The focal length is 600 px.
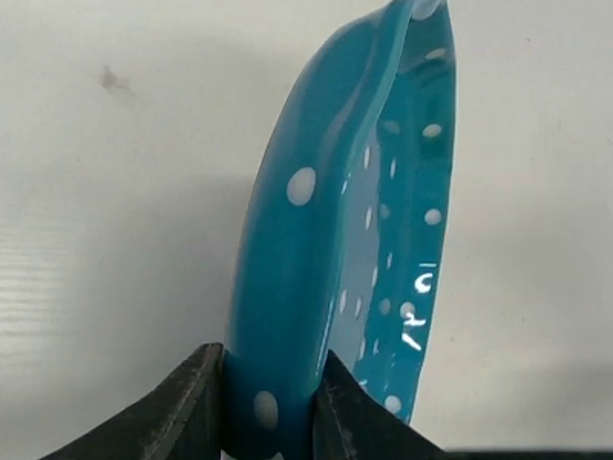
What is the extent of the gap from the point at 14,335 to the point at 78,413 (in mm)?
48

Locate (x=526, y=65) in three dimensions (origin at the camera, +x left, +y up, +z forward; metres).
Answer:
(-0.179, 0.133, 0.506)

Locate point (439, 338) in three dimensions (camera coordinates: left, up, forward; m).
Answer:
(-0.091, -0.074, 0.407)

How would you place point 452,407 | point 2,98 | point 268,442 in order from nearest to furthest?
1. point 268,442
2. point 2,98
3. point 452,407

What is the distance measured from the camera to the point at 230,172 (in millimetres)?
348

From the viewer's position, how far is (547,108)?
512mm

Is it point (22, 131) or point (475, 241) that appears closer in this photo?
point (22, 131)

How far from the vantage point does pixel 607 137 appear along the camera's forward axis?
0.549 meters

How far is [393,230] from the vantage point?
0.800ft

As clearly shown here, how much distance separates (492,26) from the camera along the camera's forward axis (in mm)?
491

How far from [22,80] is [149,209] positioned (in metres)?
0.087

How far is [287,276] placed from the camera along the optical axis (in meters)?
0.119

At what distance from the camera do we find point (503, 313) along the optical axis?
444mm

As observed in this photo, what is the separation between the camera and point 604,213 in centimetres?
52.8

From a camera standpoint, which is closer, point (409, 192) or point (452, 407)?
point (409, 192)

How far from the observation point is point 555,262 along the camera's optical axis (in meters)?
0.483

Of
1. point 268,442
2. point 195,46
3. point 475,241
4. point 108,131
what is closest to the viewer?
point 268,442

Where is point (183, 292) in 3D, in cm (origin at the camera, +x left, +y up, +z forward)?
(6.6, -3.4, 32.0)

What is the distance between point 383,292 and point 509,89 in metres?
0.307

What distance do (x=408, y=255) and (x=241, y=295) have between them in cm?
13.8

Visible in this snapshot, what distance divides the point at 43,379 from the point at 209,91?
0.181m

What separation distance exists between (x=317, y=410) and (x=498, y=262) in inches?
14.40

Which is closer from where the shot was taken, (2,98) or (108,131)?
(2,98)
